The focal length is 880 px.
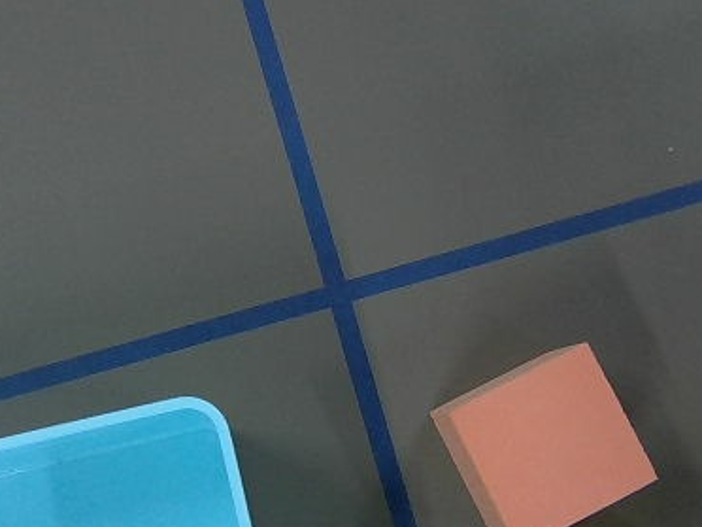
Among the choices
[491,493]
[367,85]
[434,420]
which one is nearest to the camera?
[491,493]

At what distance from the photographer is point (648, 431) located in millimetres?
404

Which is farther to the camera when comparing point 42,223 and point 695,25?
point 695,25

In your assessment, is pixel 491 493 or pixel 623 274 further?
pixel 623 274

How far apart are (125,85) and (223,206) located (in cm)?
7.5

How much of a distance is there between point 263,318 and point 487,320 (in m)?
0.104

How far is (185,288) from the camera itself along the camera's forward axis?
1.329 feet

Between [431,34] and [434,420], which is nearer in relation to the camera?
[434,420]

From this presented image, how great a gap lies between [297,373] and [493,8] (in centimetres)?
19.7

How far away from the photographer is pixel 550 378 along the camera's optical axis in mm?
347

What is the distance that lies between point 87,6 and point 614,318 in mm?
289

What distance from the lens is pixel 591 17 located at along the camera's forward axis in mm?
434

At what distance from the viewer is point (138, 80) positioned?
419 mm

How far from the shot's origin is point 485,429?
34.3 centimetres

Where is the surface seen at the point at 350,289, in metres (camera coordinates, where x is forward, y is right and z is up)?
(0.408, 0.000, -0.012)

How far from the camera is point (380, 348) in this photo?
405mm

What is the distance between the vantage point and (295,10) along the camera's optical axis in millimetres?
428

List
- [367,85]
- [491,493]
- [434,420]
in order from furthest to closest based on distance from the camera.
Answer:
[367,85], [434,420], [491,493]

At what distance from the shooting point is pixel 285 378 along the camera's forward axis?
401 millimetres

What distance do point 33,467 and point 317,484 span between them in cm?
12.9

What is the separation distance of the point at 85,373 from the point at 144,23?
0.168 meters

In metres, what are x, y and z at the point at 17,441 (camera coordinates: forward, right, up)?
(0.291, -0.114, -0.061)

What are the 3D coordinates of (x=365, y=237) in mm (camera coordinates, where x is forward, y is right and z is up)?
(413, 6, 12)
